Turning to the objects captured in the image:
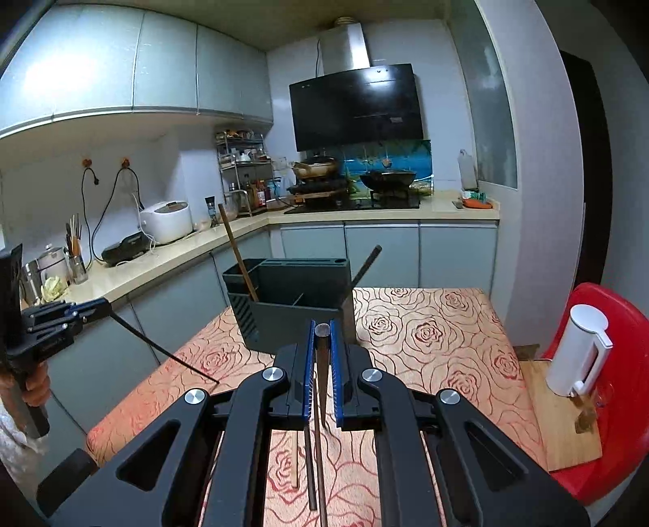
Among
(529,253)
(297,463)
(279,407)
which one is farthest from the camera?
(529,253)

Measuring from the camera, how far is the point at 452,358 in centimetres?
35.8

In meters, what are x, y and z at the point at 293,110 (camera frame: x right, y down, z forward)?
(-0.199, -1.079, 1.483)

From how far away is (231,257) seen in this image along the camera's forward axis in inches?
43.83

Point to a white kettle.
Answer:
(576, 353)

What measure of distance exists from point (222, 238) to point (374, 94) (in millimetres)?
1238

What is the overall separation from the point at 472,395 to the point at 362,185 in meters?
1.570

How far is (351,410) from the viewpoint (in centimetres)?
6.7

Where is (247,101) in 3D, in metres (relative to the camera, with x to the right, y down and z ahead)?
(-0.508, -1.121, 1.382)

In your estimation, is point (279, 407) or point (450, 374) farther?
point (450, 374)

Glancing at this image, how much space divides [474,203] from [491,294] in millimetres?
452

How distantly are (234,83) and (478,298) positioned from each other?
1.740 m

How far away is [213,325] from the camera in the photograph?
1.826 feet

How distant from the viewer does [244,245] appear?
120.6 cm

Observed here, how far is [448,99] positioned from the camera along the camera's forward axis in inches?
46.89

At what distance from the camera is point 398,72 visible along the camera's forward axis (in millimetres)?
1146

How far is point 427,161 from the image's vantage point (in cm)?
142.0

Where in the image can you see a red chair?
(621, 405)

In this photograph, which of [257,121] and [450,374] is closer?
[450,374]
